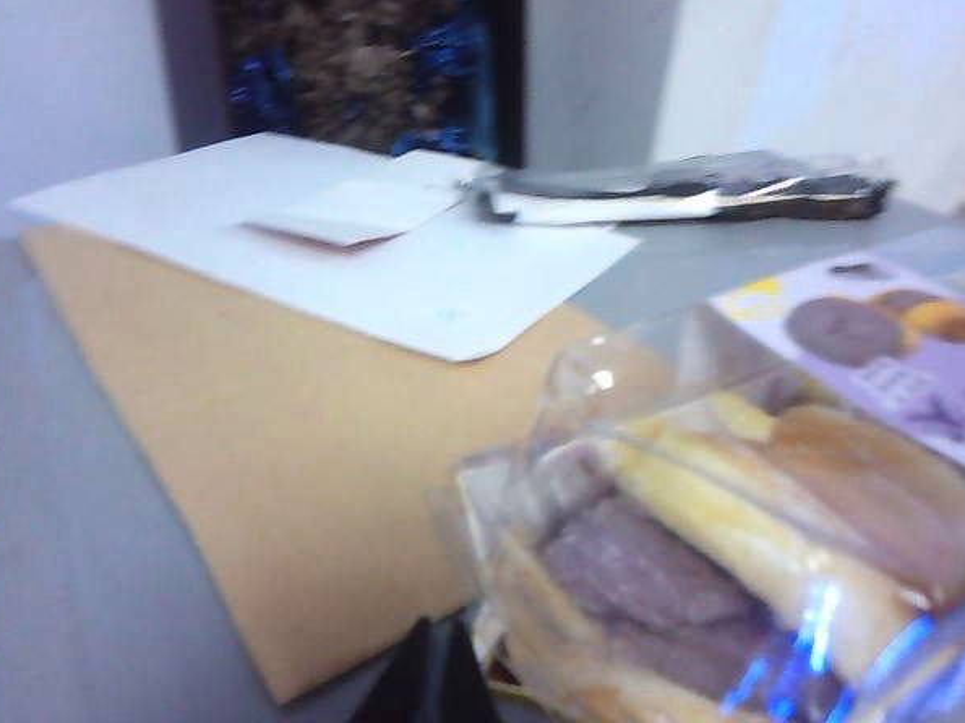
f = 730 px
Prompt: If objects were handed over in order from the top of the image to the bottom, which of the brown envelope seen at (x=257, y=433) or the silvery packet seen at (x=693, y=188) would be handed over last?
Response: The brown envelope.

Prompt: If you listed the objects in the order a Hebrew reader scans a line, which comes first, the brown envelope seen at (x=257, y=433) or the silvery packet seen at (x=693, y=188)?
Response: The silvery packet.

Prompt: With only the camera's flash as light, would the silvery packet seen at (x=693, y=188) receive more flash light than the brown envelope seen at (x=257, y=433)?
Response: No.

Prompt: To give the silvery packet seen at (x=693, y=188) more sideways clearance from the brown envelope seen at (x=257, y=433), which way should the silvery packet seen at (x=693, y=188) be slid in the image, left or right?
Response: Right.

